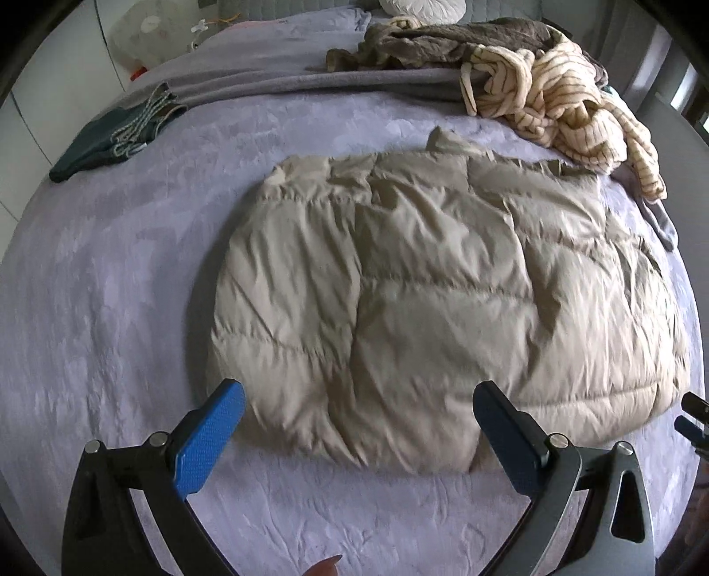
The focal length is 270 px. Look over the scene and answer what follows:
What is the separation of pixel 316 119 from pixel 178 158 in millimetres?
217

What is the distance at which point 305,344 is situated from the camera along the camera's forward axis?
176mm

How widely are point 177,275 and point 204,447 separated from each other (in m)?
0.217

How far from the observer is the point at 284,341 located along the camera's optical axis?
0.177 m

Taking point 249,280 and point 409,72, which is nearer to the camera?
point 249,280

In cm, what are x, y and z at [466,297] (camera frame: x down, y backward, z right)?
(-0.3, -15.8, 6.8)

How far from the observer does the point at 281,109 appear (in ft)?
1.163

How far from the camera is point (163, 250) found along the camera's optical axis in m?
0.239

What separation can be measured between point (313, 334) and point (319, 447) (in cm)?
7.5

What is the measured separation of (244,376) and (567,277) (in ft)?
0.770

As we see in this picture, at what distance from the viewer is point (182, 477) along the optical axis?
53mm

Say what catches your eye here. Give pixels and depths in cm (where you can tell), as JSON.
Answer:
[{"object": "beige puffer jacket", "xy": [443, 283], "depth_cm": 16.3}, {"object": "purple bed", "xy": [111, 288]}]

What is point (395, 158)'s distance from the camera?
0.233 metres

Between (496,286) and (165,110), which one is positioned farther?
(165,110)

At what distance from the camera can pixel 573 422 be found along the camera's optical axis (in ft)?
0.455

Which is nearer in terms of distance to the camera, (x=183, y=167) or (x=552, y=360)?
(x=552, y=360)

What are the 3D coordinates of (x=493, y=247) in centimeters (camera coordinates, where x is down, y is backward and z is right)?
(-3.7, -16.5, 9.3)

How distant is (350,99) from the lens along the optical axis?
0.375 metres
